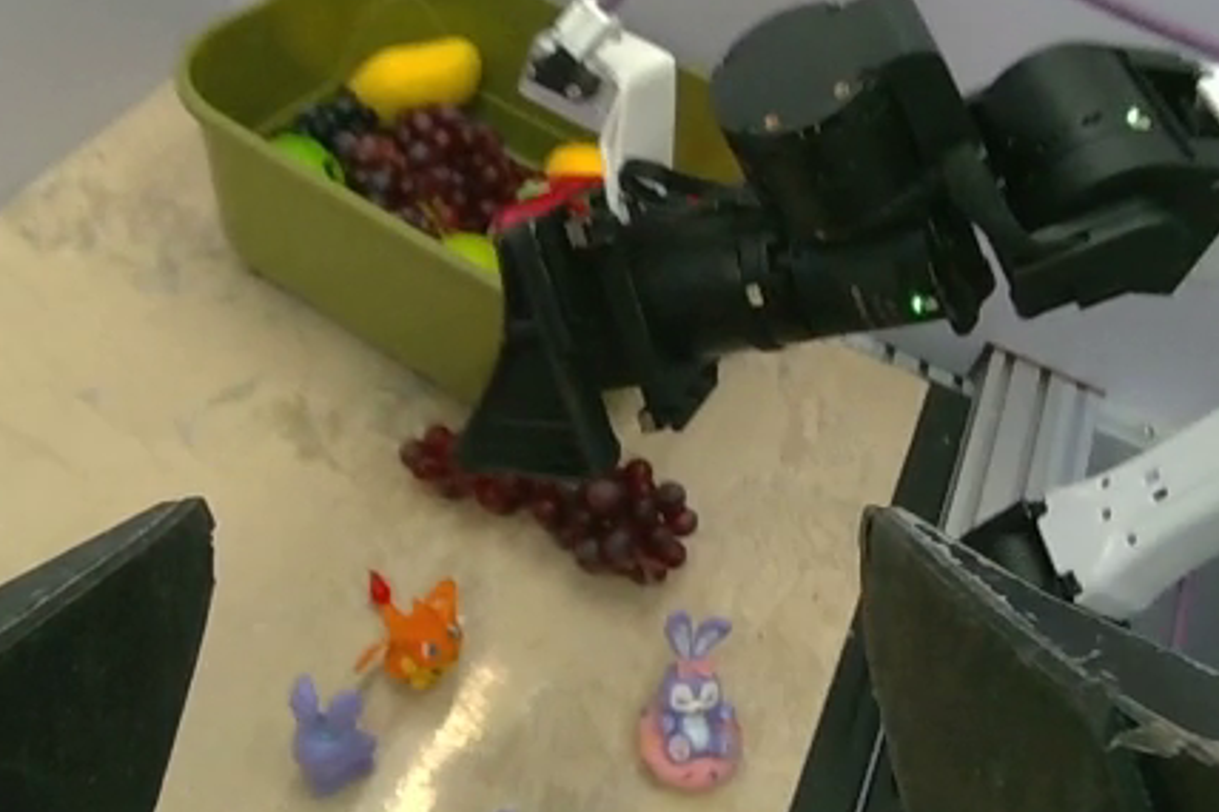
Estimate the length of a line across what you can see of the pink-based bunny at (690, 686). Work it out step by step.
Real size ≈ 9.6 cm
Opposite edges: (690, 619), (690, 790)
Apparent size = 790 - 619 = 171 px
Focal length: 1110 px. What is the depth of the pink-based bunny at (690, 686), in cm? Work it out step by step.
Depth = focal length · real size / apparent size = 1110 · 9.6 / 171 = 62.3 cm
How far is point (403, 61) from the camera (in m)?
0.890
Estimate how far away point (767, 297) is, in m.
0.396
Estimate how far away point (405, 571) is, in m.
0.702
